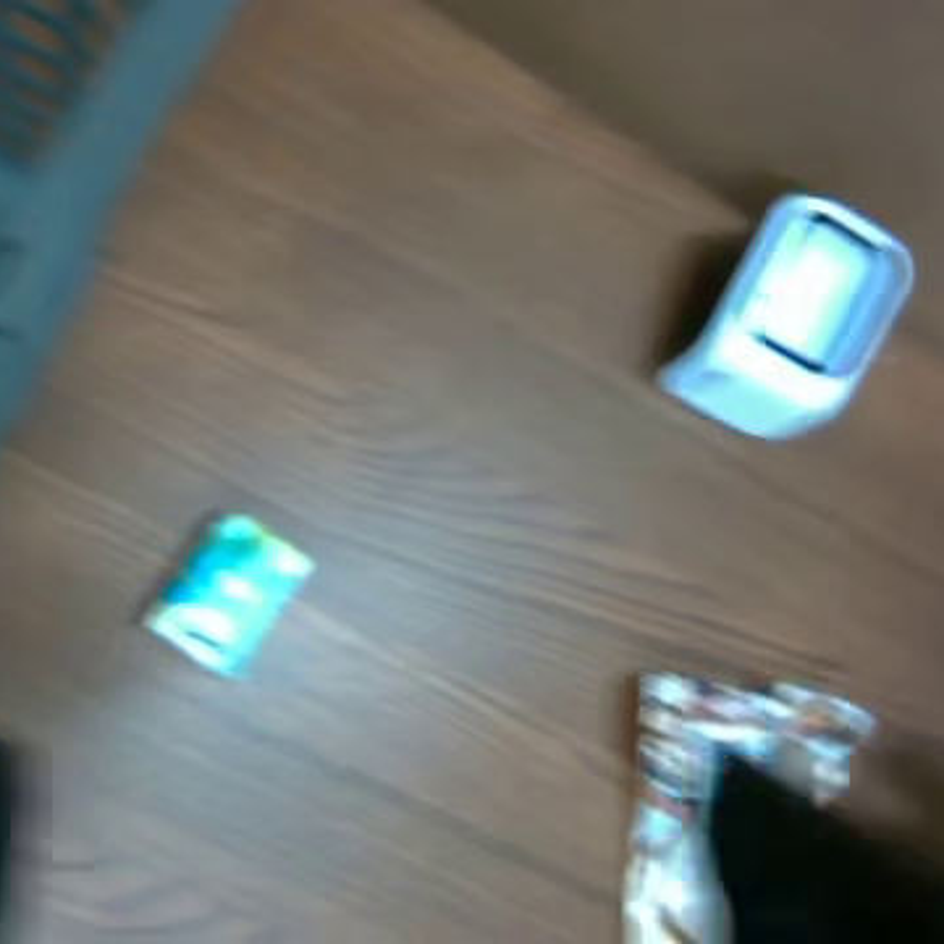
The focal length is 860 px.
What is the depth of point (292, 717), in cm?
46.3
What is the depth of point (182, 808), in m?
0.442
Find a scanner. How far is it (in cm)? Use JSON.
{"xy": [793, 313], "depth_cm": 49.9}
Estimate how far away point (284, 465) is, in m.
0.482
